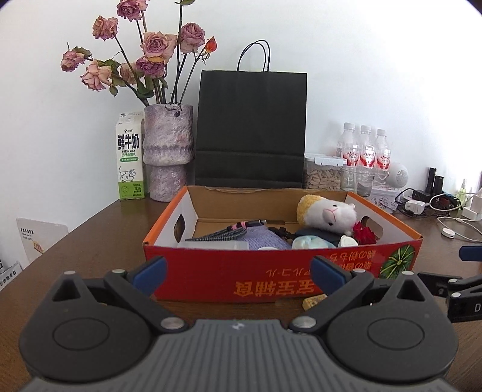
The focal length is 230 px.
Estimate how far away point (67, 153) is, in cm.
61.6
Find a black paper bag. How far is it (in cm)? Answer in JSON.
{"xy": [251, 129], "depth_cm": 49.8}
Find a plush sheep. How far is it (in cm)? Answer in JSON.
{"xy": [328, 216], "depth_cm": 30.8}
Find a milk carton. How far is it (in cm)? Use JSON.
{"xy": [129, 157], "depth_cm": 52.9}
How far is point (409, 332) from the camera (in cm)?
4.3
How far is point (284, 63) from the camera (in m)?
0.54
